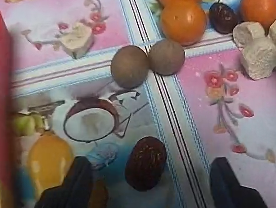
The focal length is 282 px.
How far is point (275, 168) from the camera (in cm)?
14.9
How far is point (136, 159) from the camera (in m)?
0.138
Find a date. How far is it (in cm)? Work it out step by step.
Position in the image: (145, 162)
Opposite edges: (135, 190), (158, 138)
Size in pixels = √((158 - 135)² + (190 - 138)²) = 57 px
Physical size ≈ 3.0 cm
Distance = focal length × physical size / size in pixels = 282 × 3.0 / 57 = 14.8 cm
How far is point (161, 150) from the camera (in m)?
0.141
